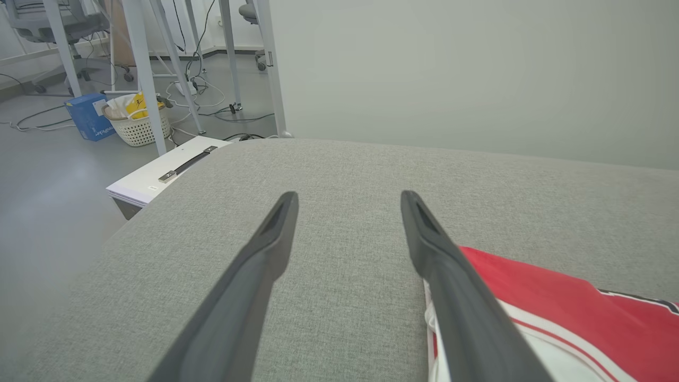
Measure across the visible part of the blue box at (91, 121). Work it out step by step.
Real size ~ 23.1 cm
Edge pixels: (83, 95), (98, 140)
Apparent size = sqrt((98 - 83)**2 + (140 - 95)**2) = 47 px
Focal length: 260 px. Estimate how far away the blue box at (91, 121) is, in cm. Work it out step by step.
Depth = focal length * real size / apparent size = 260 * 23.1 / 47 = 127.8 cm
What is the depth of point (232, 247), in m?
0.264
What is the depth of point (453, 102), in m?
0.594
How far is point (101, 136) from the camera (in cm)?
134.1
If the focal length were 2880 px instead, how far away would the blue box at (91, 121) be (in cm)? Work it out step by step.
Depth = focal length * real size / apparent size = 2880 * 23.1 / 47 = 1415.5 cm
